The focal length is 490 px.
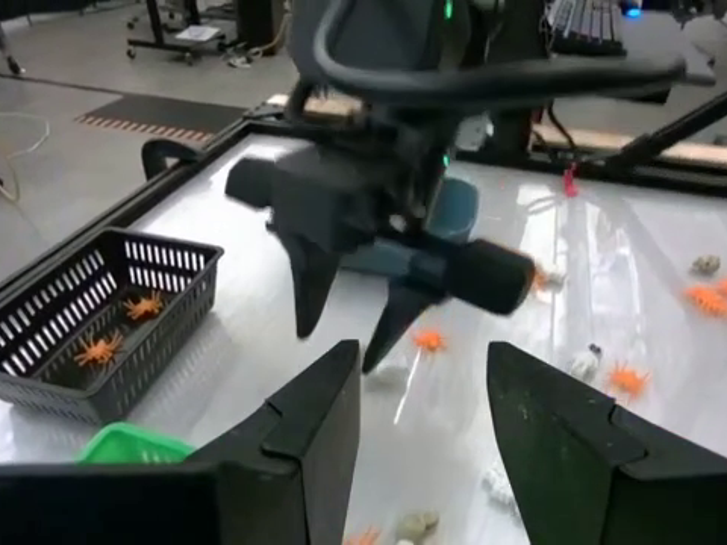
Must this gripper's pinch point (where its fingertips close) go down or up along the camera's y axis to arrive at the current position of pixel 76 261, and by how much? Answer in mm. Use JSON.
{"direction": "up", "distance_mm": 29}

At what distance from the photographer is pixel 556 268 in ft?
1.485

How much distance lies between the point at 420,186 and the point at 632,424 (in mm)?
189

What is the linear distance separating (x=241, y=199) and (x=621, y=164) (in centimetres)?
49.1

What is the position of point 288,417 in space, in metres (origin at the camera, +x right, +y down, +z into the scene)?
(-0.011, 0.021, 0.070)

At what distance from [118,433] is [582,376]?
29.8 cm

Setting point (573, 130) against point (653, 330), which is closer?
point (653, 330)

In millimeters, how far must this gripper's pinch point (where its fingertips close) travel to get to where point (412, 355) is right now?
262

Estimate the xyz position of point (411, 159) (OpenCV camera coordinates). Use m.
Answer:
(0.023, -0.054, 0.237)

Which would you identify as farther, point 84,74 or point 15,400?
point 84,74

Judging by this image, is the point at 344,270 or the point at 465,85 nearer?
the point at 465,85

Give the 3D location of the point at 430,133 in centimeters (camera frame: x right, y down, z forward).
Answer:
(3.4, -6.8, 24.2)

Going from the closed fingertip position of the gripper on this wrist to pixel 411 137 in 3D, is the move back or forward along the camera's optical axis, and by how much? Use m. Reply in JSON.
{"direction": "forward", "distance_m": 0.131}

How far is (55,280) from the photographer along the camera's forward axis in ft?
1.209

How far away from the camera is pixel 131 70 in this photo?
151.15 inches

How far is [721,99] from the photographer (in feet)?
1.692

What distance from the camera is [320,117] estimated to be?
28.11 inches

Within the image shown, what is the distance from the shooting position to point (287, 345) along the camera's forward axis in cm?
37.4

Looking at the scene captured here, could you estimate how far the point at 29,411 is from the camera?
0.328 metres

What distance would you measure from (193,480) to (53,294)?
1.297 ft

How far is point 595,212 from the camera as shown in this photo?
53.7 centimetres

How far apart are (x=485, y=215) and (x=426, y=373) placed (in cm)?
24.0

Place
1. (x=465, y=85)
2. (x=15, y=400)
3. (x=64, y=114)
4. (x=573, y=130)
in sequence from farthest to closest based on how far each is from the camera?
(x=64, y=114), (x=573, y=130), (x=15, y=400), (x=465, y=85)

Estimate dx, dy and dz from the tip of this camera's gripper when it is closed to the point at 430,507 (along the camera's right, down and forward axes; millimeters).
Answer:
(24, 113, 164)

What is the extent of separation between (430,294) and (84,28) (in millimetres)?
5938

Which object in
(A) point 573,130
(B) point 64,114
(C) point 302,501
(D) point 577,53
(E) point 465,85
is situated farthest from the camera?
(B) point 64,114

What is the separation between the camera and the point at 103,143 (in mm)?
2770
